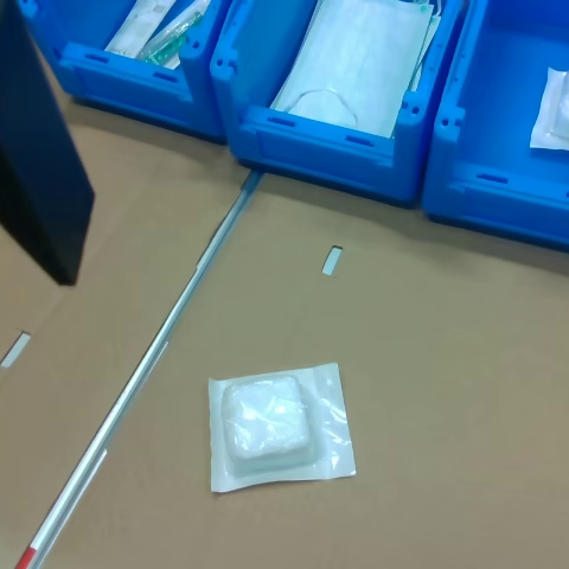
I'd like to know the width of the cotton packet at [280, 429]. Around 8.3 centimetres
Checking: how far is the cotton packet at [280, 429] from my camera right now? Around 42.6 centimetres
